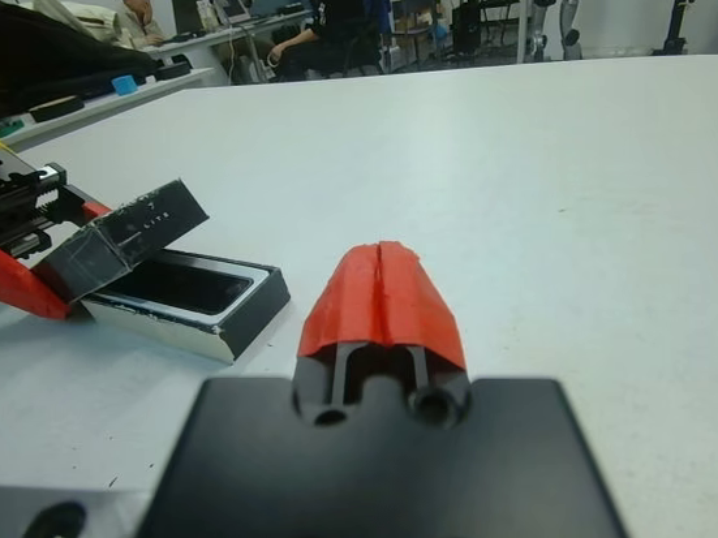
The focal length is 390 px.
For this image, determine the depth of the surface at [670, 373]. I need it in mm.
139
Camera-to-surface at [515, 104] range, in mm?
442
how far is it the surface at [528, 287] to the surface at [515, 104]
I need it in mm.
327
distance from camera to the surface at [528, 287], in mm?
194
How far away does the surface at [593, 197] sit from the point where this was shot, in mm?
258
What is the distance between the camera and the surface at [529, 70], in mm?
555
